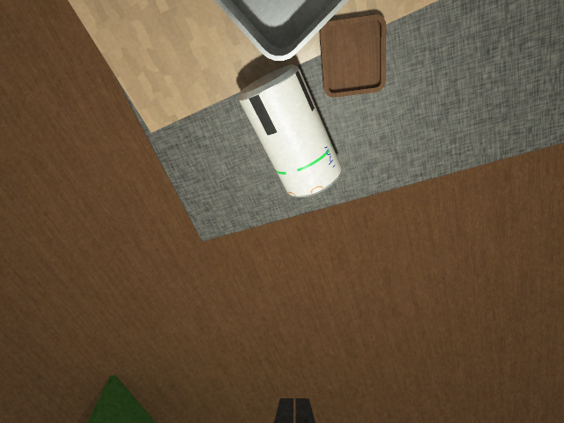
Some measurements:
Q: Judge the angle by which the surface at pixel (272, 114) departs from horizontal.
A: 8 deg
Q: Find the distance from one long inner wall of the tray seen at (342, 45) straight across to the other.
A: 5.4 cm
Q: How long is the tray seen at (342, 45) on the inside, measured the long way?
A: 6.2 cm
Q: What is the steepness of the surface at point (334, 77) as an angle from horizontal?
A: 0 deg
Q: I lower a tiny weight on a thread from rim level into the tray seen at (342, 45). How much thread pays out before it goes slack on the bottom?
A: 0.8 cm
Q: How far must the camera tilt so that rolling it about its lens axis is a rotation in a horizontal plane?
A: 30 deg
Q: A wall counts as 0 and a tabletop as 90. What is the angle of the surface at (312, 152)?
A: 64 deg
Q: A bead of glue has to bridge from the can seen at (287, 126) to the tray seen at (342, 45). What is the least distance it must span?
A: 1.8 cm
